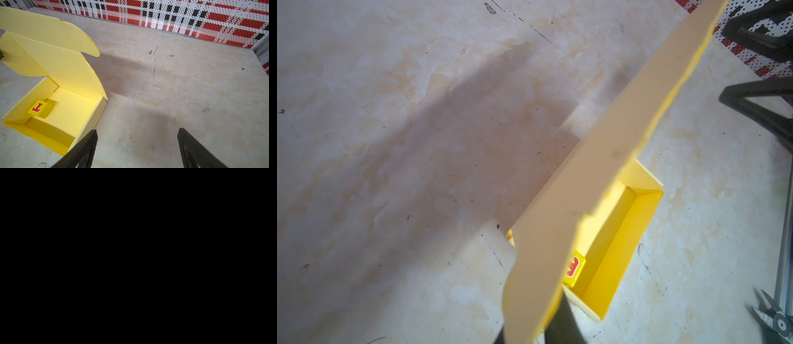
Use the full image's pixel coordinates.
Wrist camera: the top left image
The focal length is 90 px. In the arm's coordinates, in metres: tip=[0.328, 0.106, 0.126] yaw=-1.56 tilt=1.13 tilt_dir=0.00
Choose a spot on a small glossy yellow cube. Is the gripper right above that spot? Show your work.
Small glossy yellow cube: at (38, 108)
Where the gripper would land: (133, 147)
Gap right in the picture ≈ -0.206 m
Gap up in the picture ≈ 0.066 m
Picture right, in the arm's axes = (cos(yaw), sin(yaw)) = (cos(-1.56), sin(-1.56)) = (0.011, -1.000)
Picture up, in the arm's axes = (-sin(yaw), cos(yaw)) = (1.000, 0.011)
Move = gap right * picture right + gap up * picture up = -0.206 * (0.011, -1.000) + 0.066 * (1.000, 0.011) = (0.064, 0.207) m
Target = tip + move = (0.328, 0.106) + (0.064, 0.207) = (0.392, 0.313) m
Distance to move = sqrt(0.064^2 + 0.207^2) = 0.217 m
Lined up (within 0.02 m)? 0.217 >= 0.02, so no
